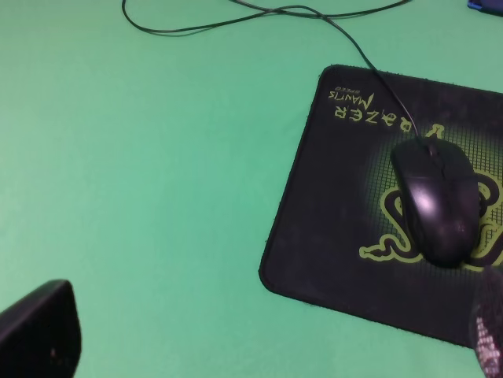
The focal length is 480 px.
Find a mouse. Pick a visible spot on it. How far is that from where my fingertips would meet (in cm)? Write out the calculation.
Where the fingertips would meet: pixel (268, 308), depth ≈ 12.4 cm
Mouse: pixel (435, 201), depth ≈ 35.9 cm
Forward = object depth − fingertip depth = 35.9 − 12.4 = 23.5 cm
Right of the fingertips ≈ 13.2 cm
Down from the fingertips ≈ -2.3 cm
Total distance = √(forward² + right² + down²) = √(23.5² + 13.2² + (-2.3)²) = 27.1 cm
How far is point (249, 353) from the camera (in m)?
0.341
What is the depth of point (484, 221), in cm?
38.5
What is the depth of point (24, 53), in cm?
51.0
